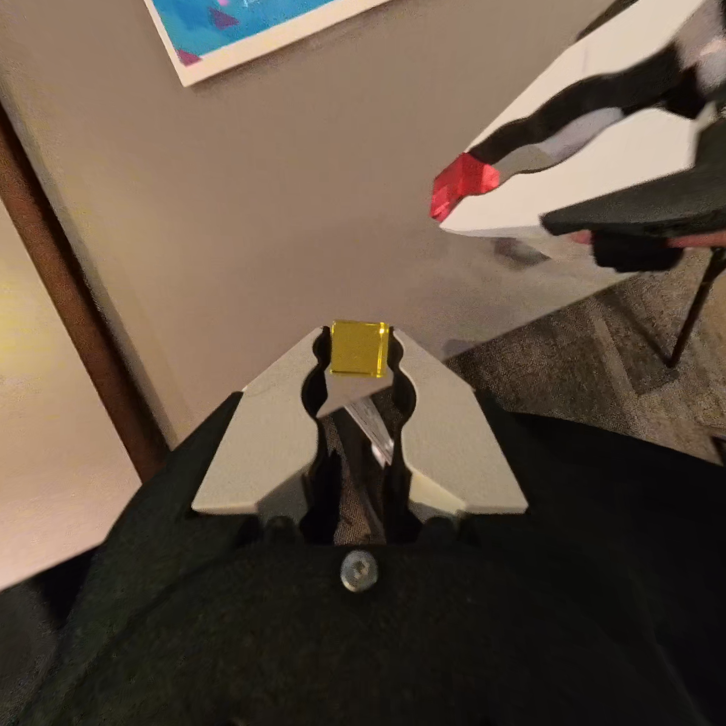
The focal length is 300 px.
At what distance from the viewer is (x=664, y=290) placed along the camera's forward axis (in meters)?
0.900

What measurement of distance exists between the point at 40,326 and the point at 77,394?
0.045 metres

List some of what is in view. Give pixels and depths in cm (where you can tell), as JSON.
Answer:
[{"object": "clear yellow cube", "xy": [358, 349]}, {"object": "grey table", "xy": [275, 204], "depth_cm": 19.6}, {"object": "black stand leg", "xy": [695, 314], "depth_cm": 75.3}, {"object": "brown wooden strip", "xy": [70, 298], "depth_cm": 18.8}, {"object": "red cube", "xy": [463, 186], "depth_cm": 15.1}]

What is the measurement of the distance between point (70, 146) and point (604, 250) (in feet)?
0.987

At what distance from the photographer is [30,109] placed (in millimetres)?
187

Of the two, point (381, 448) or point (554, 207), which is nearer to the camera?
point (554, 207)

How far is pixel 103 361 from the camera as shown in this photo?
7.49 inches

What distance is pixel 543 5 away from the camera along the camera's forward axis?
0.199 metres

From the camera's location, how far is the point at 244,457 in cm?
7.4

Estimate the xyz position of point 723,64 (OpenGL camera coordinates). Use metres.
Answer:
(0.117, 0.097, -0.099)

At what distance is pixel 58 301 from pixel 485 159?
25.4 cm

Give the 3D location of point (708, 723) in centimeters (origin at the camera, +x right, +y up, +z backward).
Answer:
(12.8, -13.3, -11.2)

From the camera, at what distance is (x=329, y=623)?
4.4cm

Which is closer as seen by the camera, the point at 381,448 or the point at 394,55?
the point at 394,55

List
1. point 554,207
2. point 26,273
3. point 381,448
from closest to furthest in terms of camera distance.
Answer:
1. point 554,207
2. point 26,273
3. point 381,448

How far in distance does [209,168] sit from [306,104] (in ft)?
0.243

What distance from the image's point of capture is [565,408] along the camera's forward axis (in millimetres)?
900

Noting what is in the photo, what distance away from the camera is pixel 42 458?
18.0cm
